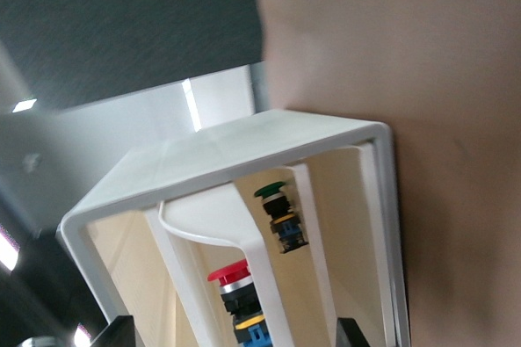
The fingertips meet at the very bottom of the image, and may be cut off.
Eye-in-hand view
**If you want to line up with the green-capped button @ column 282, row 218, is it a left or a right move?**
Right.

**Along the approach direction, how far must the gripper still advance to reach the green-capped button @ column 282, row 218? No need to be exact.**
21 cm.

